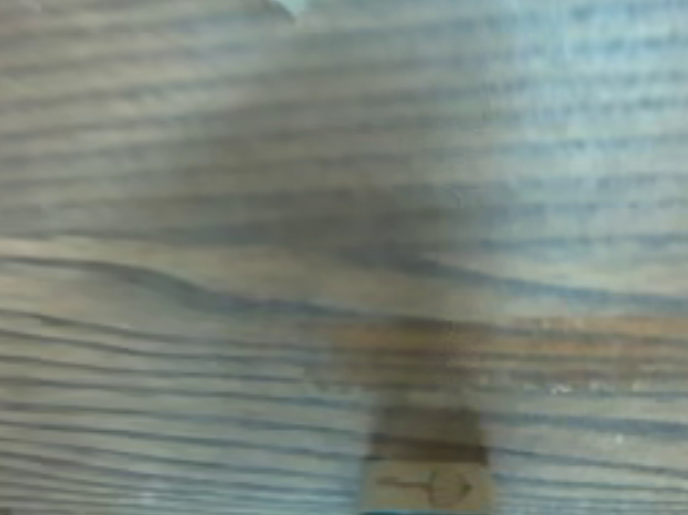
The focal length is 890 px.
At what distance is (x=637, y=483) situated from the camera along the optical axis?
211 mm

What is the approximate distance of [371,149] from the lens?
207mm

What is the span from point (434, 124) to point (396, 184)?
16 millimetres

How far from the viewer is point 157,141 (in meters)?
0.211

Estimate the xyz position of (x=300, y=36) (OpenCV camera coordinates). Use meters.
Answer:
(-0.010, -0.051, 0.205)

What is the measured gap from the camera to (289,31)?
0.205 metres

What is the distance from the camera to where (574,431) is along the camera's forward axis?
0.211 metres

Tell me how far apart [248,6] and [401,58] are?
0.037 metres

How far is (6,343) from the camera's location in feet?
0.724

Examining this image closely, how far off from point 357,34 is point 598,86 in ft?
0.184

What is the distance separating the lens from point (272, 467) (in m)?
0.219

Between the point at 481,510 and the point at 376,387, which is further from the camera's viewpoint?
the point at 376,387

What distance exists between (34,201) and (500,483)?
0.430 feet

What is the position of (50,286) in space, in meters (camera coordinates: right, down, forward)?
(-0.070, 0.007, 0.218)

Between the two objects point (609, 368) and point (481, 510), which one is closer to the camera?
point (481, 510)

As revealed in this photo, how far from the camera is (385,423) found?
8.46 inches

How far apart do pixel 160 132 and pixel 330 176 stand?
0.135 feet

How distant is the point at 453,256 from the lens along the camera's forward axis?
20.8cm

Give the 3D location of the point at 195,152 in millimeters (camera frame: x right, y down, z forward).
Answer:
(-34, -25, 211)

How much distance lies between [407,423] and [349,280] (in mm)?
37
